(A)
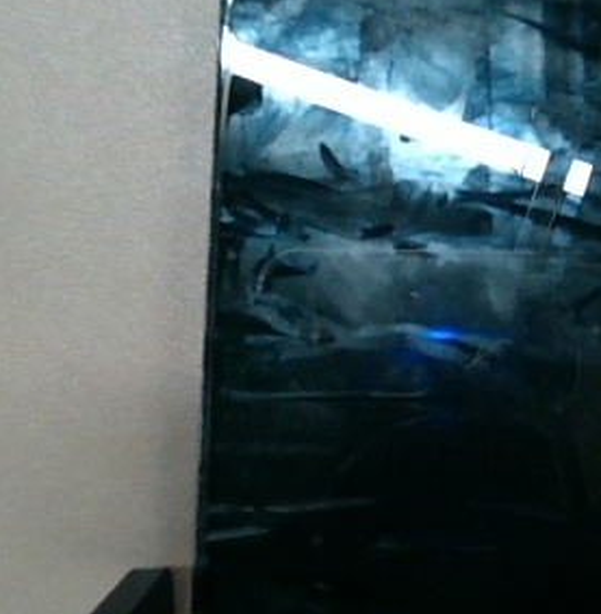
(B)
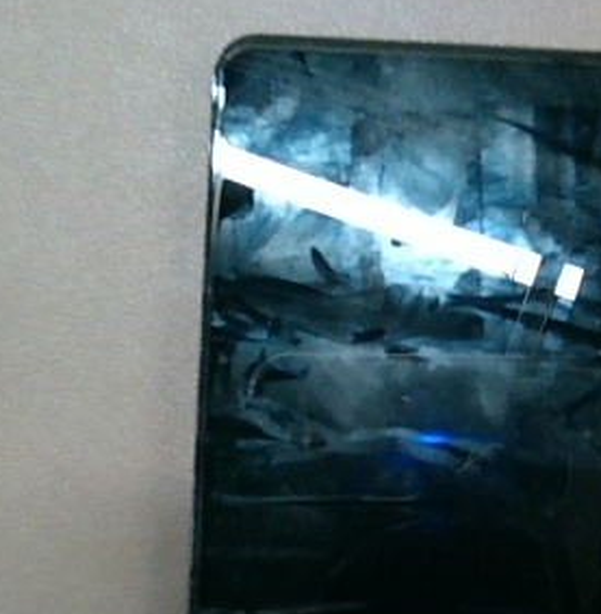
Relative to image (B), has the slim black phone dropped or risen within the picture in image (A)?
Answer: risen
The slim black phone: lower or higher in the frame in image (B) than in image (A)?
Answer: lower
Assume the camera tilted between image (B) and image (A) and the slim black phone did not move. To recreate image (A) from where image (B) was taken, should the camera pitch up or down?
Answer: down
